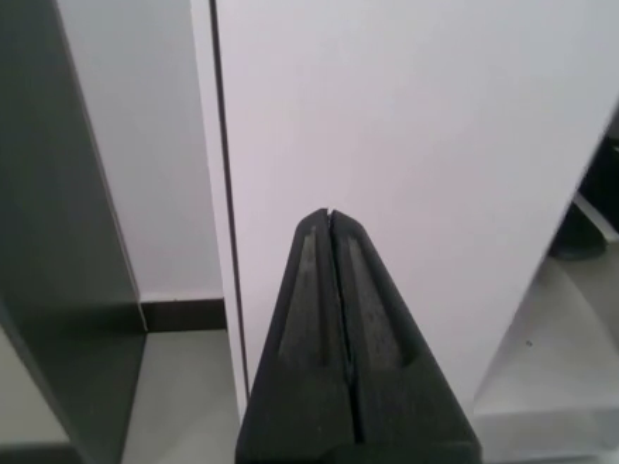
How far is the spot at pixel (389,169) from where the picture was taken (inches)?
12.1 inches.
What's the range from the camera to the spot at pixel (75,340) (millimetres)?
491 millimetres.
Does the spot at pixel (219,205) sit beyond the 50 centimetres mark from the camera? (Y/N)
N.
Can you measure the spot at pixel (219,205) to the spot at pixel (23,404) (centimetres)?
31.7 centimetres.
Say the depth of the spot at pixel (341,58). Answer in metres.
0.256 metres.
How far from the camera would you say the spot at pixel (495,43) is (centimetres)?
26.3 centimetres.
